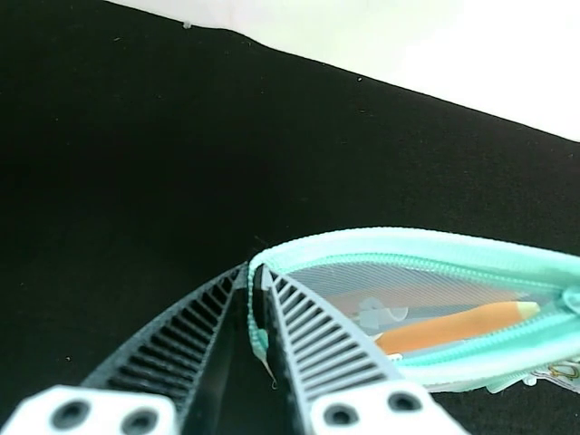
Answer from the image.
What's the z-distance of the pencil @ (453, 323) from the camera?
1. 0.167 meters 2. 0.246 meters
1. 0.167 meters
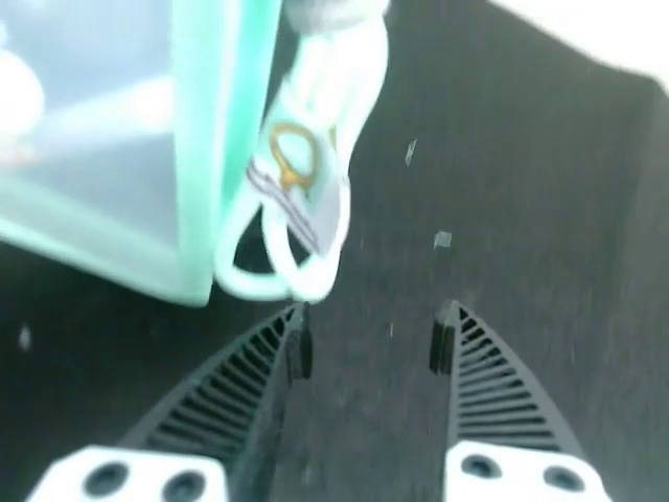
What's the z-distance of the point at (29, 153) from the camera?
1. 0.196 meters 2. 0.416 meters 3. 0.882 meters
1. 0.196 meters
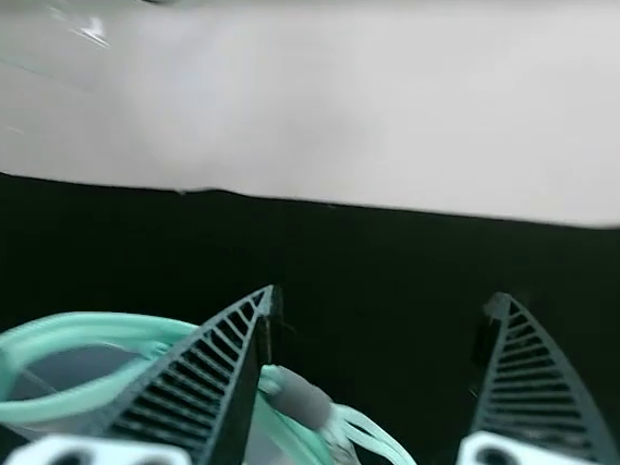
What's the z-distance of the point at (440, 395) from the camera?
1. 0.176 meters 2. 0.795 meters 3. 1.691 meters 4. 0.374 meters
4. 0.374 meters
